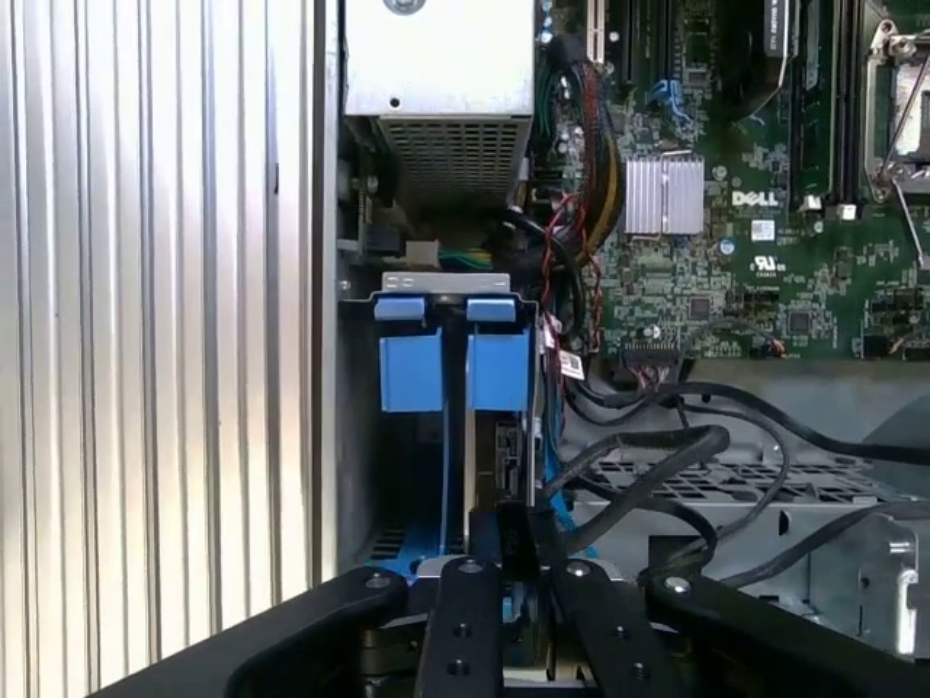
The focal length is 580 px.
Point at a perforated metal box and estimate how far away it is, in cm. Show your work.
Location: (441, 73)
Endpoints: (346, 103), (532, 103)
Size in the image = 532 - 346 = 186 px
Actual size ≈ 6.1 cm
Distance = focal length · actual size / size in the image = 580 · 6.1 / 186 = 19.0 cm
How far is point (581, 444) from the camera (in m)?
0.346
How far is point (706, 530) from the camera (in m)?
0.230
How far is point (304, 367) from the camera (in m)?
0.354
